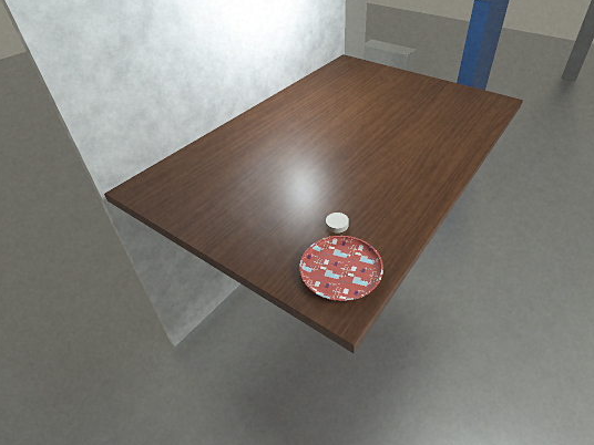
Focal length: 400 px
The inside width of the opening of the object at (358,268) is 18.2 cm.
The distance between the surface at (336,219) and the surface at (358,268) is 15.7 cm.
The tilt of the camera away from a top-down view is 46 degrees.
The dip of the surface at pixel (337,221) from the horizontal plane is 1 degree.
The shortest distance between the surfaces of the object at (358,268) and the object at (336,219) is 2.3 cm.
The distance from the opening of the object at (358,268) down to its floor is 1.2 cm.
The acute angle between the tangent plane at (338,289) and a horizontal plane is 0 degrees.
